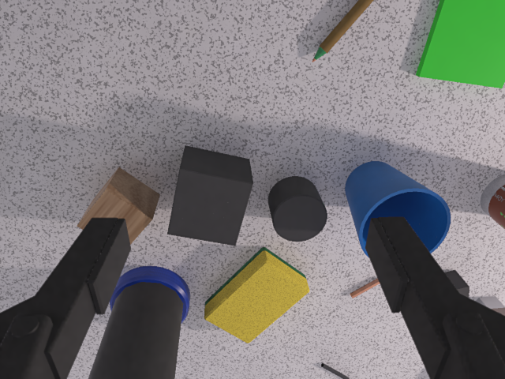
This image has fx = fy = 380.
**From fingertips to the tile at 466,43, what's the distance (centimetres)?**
about 33.2 cm

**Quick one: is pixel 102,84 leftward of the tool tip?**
yes

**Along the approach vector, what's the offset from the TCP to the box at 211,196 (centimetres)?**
about 20.0 cm

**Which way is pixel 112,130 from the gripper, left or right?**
left

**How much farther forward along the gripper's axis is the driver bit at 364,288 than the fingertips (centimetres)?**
about 25.4 cm

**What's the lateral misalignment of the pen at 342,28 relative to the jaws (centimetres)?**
8.0 cm to the right

